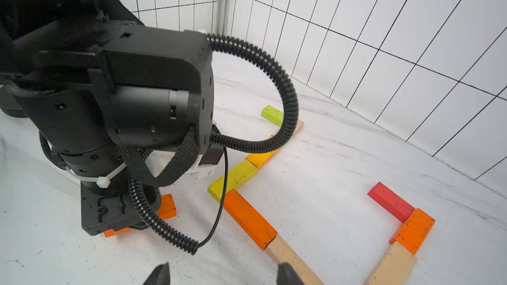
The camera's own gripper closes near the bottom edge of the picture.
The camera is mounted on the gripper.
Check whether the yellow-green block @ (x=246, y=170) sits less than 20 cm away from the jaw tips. no
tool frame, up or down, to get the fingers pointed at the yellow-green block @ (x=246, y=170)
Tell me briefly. You'd move down.
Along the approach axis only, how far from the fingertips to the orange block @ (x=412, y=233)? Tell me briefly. 18.0 cm ahead.
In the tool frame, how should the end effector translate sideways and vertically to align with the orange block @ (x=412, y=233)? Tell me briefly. It's 27.8 cm to the right and 16.1 cm down.
